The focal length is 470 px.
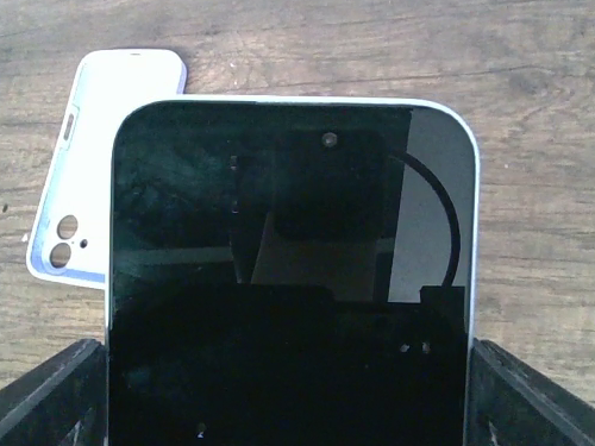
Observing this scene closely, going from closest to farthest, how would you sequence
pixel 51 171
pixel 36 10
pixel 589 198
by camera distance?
pixel 589 198, pixel 51 171, pixel 36 10

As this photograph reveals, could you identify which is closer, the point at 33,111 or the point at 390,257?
the point at 390,257

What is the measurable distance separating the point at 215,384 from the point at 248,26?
0.837 feet

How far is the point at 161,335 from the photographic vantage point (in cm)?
9.0

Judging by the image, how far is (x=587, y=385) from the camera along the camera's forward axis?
20.5cm

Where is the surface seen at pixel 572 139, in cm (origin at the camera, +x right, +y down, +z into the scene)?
(13.5, -4.1, 23.0)

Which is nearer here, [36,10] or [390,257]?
[390,257]

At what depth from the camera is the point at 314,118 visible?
3.47 inches

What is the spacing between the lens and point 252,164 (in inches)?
3.51

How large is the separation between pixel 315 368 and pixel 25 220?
10.76 inches

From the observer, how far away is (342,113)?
0.088 metres

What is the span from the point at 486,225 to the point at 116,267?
18.9 centimetres

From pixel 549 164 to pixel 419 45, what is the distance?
3.73 inches

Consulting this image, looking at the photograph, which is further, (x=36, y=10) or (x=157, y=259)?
(x=36, y=10)

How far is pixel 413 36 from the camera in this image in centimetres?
26.2

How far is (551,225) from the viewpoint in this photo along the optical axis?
223 millimetres

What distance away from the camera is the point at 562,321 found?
213 millimetres

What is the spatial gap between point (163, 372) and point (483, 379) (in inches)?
2.36

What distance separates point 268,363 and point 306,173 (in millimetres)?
37

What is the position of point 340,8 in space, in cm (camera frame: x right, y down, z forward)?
(2.6, -13.1, 27.8)

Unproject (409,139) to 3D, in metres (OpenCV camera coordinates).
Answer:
(0.021, -0.016, 0.087)

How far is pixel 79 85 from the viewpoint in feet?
0.973

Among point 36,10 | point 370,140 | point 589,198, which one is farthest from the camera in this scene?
point 36,10
